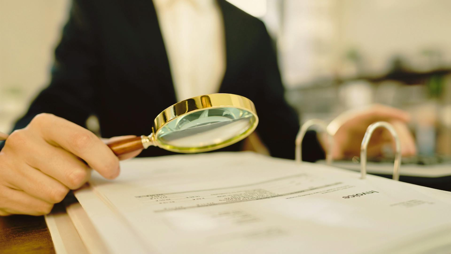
Prompt: What's the camera's distance to the magnifying glass (millimetres)? Digits only.
Response: 270

Prompt: Longest side of the glass lens — how long (millimetres)? Digits only.
Response: 86

